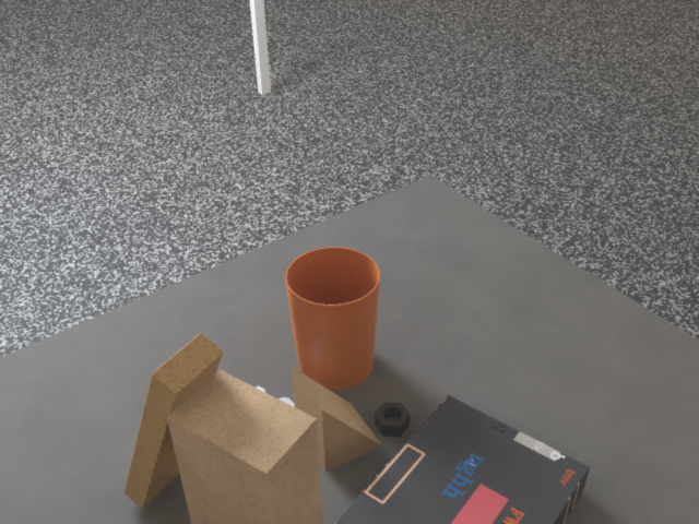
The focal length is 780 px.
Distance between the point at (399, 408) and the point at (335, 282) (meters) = 0.129
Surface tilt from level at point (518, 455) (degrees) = 0
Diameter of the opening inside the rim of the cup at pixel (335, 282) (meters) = 0.077
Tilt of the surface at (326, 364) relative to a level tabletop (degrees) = 87
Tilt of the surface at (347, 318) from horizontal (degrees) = 87
